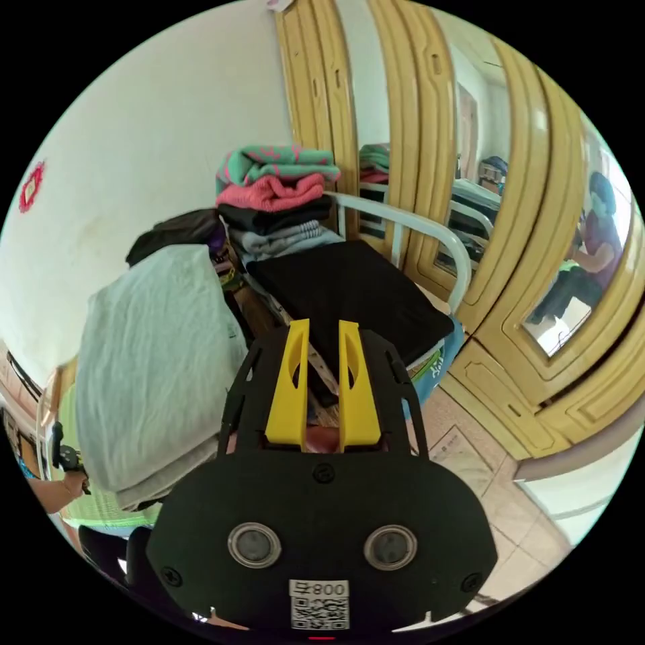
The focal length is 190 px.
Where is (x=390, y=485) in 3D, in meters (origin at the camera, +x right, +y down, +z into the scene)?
(0.018, 0.045, 0.041)

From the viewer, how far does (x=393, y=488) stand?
40 millimetres

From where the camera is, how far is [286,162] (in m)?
0.48

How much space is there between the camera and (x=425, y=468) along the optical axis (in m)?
0.04

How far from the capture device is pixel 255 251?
2.011ft

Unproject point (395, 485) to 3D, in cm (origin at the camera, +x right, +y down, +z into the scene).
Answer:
(2.0, 4.5, 4.0)

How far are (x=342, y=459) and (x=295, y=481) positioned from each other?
15mm

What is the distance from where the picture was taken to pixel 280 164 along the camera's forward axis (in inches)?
18.97

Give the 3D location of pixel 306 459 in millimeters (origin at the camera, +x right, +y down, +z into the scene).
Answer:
(-5, 39, 47)

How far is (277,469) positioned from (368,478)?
26 millimetres

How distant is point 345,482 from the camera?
0.138 feet

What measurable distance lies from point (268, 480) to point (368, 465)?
29 mm

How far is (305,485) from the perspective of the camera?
0.04m

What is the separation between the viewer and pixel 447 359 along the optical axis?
489mm

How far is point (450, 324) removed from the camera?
14.83 inches
